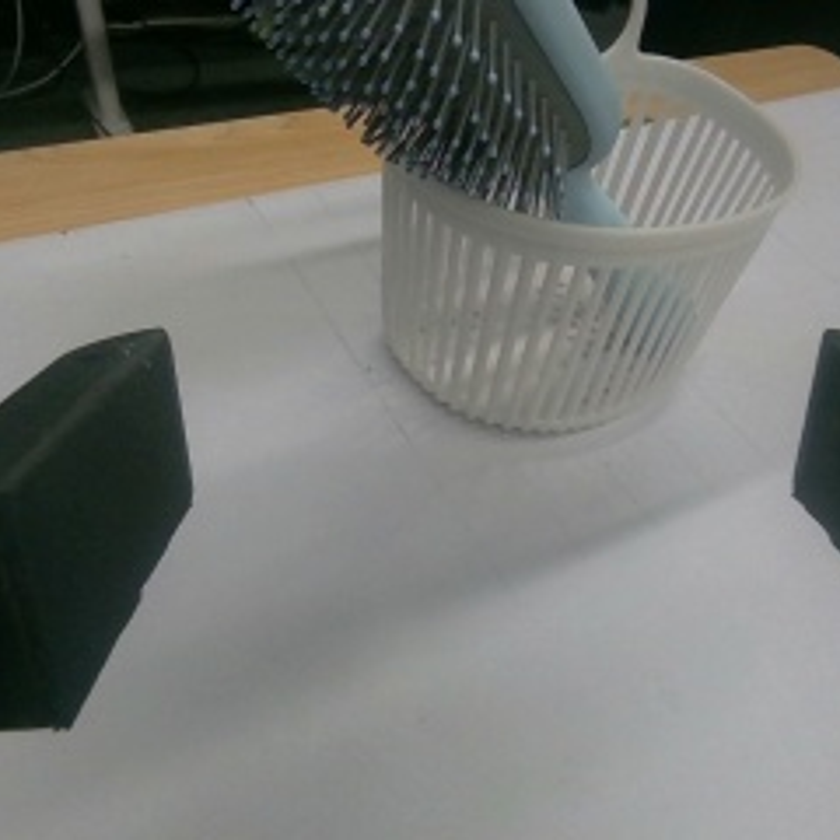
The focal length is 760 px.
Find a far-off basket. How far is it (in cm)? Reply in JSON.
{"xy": [544, 313], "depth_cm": 22.7}
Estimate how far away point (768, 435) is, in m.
0.299
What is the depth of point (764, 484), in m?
0.281
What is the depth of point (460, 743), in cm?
20.3
